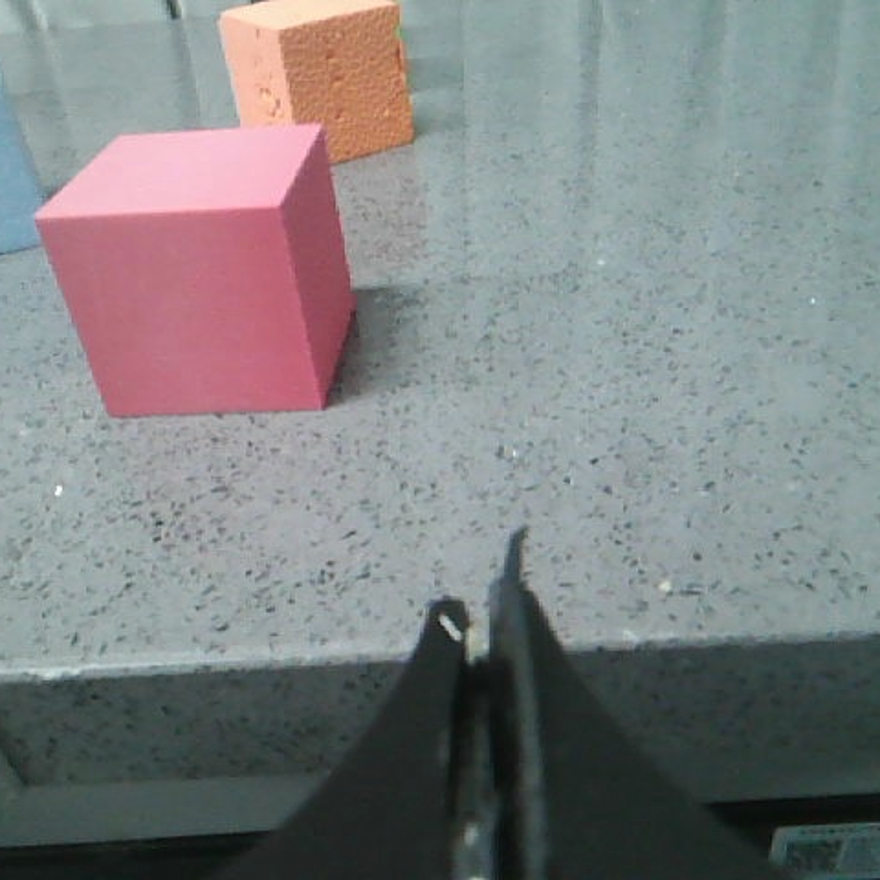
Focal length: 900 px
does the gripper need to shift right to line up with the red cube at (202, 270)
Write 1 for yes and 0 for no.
0
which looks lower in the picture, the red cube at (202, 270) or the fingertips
the fingertips
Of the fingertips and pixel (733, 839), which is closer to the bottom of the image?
pixel (733, 839)
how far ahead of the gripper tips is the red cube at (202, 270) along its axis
5.0 inches
